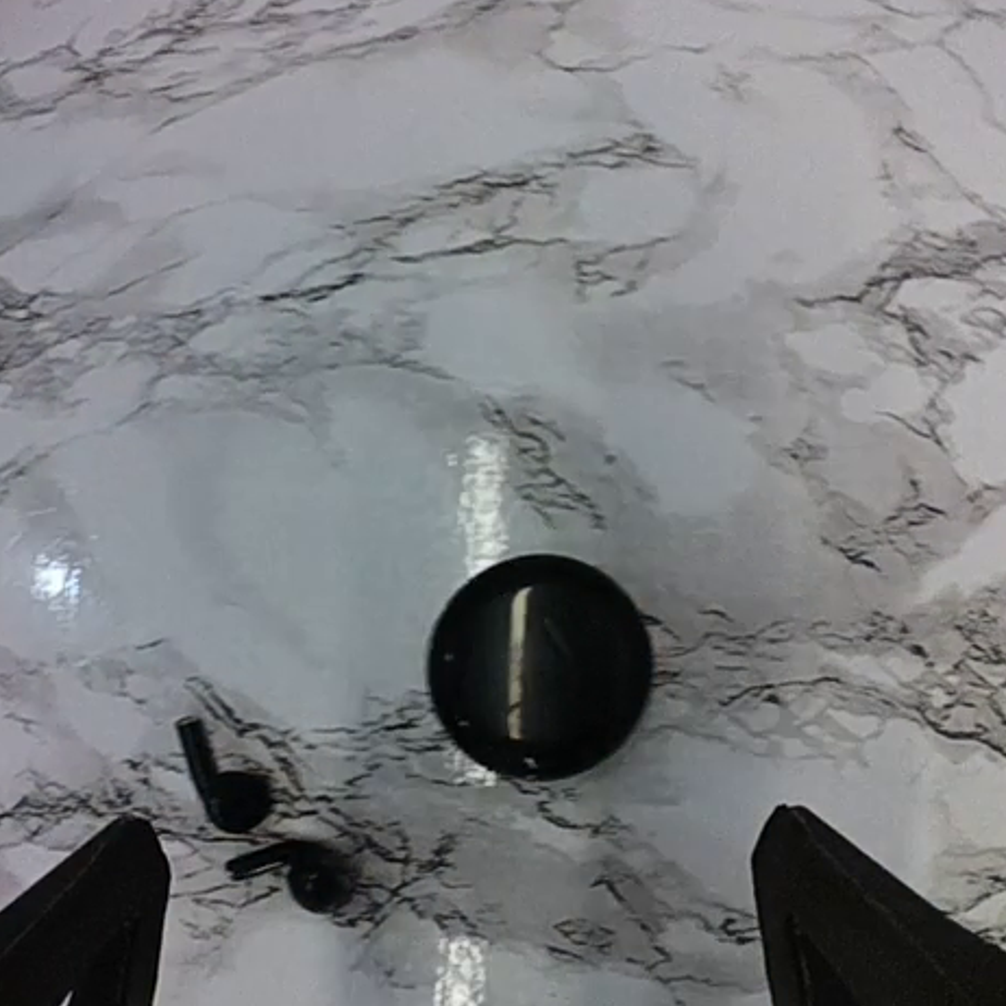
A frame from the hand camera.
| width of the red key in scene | not found |
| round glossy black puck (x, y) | (541, 665) |
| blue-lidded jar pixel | not in this picture |
